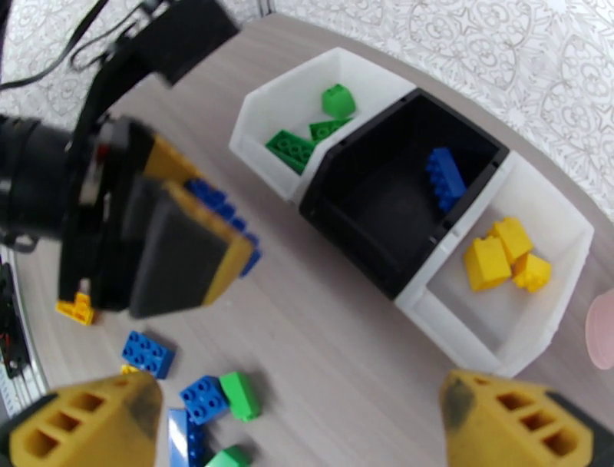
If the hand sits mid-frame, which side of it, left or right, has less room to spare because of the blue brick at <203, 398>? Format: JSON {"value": "left"}
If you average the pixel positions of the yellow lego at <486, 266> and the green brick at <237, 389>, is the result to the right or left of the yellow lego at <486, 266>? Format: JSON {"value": "left"}
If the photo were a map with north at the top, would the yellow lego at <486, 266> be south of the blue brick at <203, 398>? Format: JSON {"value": "no"}
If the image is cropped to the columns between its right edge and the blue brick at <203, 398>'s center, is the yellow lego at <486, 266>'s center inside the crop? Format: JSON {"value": "yes"}
